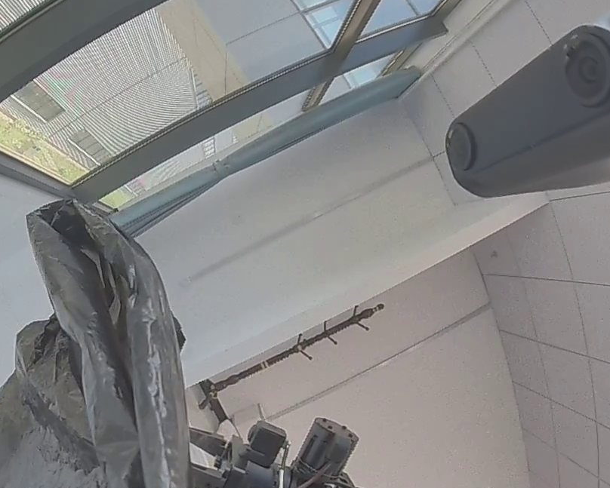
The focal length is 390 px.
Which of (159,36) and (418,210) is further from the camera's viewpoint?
(418,210)

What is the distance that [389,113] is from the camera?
363.7cm

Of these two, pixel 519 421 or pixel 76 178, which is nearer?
pixel 76 178

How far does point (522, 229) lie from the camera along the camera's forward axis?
10.444ft

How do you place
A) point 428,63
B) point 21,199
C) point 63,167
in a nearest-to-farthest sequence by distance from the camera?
1. point 21,199
2. point 63,167
3. point 428,63

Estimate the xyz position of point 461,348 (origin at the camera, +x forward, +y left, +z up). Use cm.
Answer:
(377.0, -153.6, -92.0)

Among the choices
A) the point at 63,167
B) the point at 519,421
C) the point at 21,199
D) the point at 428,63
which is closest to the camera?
the point at 21,199

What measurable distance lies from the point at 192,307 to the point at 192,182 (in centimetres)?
100.8

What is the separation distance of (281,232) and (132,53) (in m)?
2.03

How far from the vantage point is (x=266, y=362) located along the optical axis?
332.6 cm

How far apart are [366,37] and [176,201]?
1.78 meters

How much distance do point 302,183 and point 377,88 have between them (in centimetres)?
101.7

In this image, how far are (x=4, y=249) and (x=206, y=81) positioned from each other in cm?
144.7

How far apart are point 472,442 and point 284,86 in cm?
365.0

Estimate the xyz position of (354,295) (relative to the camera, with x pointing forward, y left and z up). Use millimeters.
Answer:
(2657, -328, -327)

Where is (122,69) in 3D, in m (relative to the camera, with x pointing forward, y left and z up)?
(1.556, 0.722, 0.793)

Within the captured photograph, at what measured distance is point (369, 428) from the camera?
3.51 m

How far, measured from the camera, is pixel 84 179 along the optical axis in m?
2.22

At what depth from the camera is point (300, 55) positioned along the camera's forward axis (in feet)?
8.33

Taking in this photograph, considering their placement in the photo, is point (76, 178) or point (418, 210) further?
point (418, 210)

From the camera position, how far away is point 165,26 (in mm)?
1532

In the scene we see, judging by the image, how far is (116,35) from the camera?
1.34 m

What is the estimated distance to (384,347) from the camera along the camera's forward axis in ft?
11.76
